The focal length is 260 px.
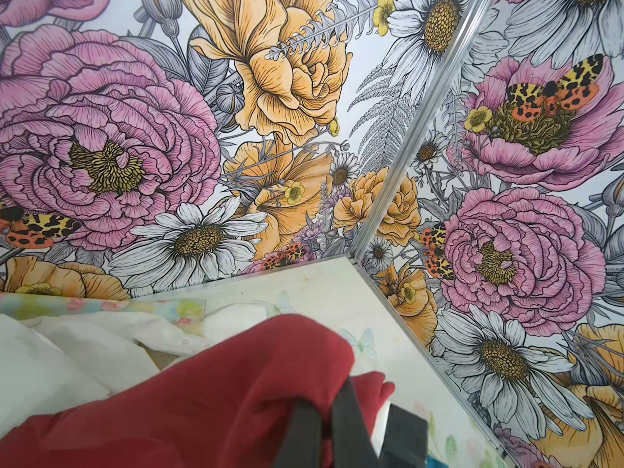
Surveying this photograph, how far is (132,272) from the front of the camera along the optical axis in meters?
0.607

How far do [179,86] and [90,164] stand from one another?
7.37 inches

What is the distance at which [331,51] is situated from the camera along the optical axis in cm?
51.4

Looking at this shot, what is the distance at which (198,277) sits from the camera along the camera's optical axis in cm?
71.1

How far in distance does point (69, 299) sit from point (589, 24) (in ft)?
3.665

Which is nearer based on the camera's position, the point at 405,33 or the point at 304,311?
the point at 405,33

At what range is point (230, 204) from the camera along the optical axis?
62.1cm

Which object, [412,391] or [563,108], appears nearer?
[563,108]

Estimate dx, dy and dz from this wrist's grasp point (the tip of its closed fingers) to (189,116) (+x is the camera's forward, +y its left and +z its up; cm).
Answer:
(37.3, 21.8, 24.2)

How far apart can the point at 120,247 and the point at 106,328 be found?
0.153m

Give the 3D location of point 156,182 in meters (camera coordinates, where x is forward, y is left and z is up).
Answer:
(0.514, 0.291, 0.092)

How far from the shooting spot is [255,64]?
46.7 cm

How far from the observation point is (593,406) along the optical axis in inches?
20.13

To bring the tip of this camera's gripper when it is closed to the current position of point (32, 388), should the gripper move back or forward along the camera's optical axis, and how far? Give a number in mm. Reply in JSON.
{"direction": "forward", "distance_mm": 257}

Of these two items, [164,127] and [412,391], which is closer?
[164,127]

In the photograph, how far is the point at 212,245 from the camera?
2.198ft

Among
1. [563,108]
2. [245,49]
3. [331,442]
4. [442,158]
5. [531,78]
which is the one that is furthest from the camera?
[442,158]

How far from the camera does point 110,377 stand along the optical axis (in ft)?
1.384

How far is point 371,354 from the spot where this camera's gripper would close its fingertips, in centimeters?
66.7

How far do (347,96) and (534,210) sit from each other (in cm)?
48.3

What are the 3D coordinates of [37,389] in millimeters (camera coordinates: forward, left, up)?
(354, 340, -181)

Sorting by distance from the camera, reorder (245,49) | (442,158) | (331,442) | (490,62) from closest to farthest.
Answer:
1. (331,442)
2. (245,49)
3. (490,62)
4. (442,158)

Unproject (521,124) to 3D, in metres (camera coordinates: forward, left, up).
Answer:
(0.556, -0.472, 0.229)

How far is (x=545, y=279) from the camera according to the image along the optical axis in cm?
55.2

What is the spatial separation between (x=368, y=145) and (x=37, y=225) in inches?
27.55

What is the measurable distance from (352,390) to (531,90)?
2.400 ft

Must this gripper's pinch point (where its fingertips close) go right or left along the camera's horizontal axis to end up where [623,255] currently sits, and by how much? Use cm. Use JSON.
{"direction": "right", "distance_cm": 57.0}
